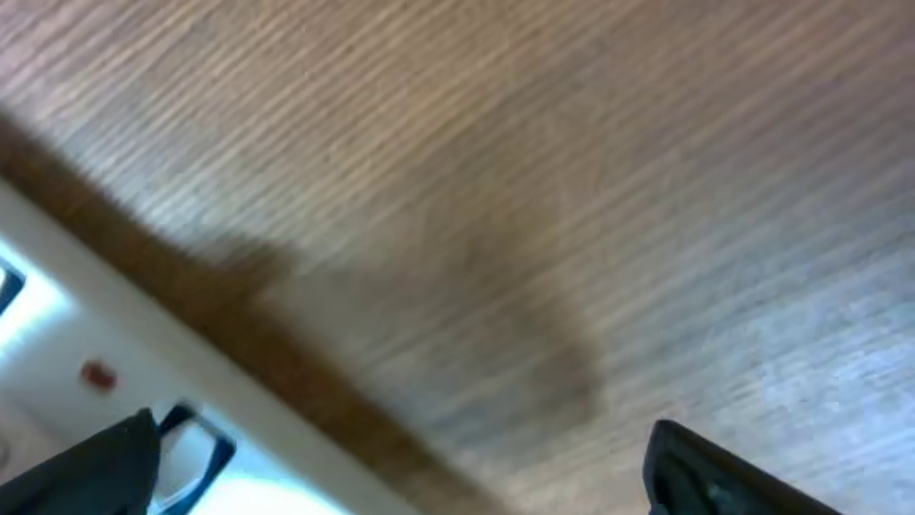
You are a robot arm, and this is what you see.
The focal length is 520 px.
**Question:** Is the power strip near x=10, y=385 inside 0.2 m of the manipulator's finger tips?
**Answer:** Yes

